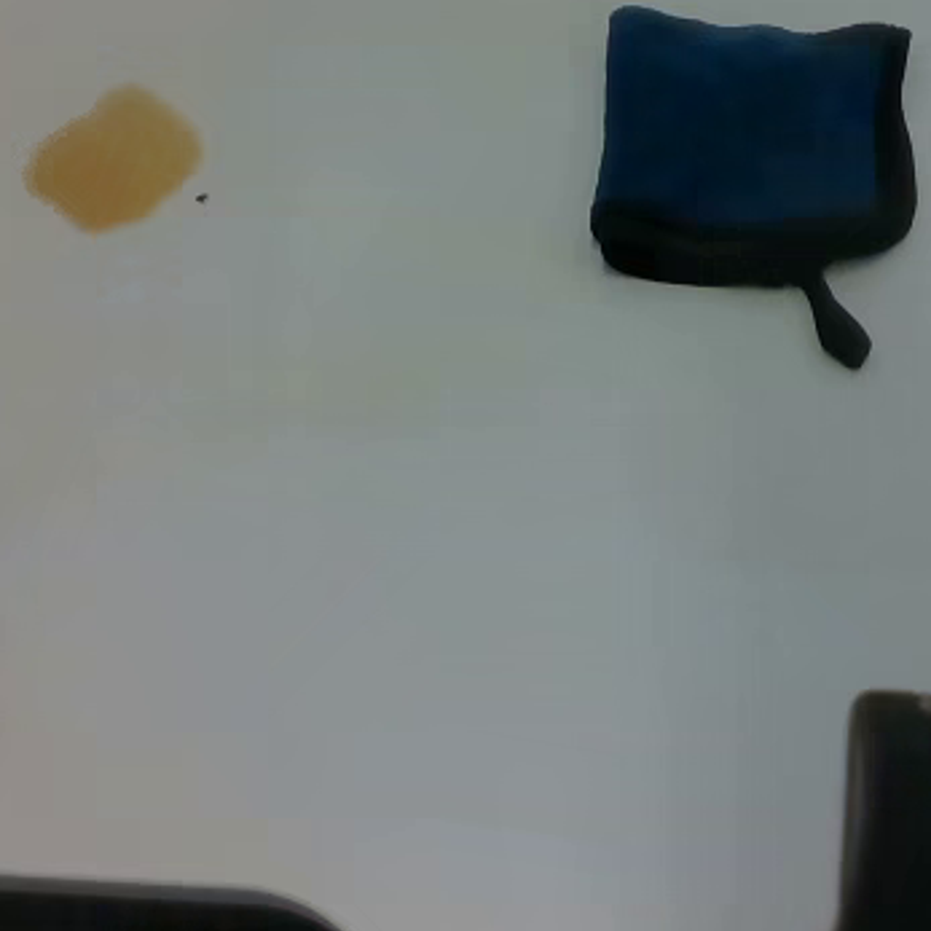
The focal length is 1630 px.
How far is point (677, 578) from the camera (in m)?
0.499
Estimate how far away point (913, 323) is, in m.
0.547
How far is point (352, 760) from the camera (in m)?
0.472
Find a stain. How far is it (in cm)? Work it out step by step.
Pixel: (119, 159)
Endpoints: (58, 210), (173, 110)
Apparent span = sqrt((173 - 58)**2 + (210 - 110)**2) = 152 px
Real span ~ 5.8 cm
Depth = focal length * real span / apparent span = 1630 * 5.8 / 152 = 62.2 cm
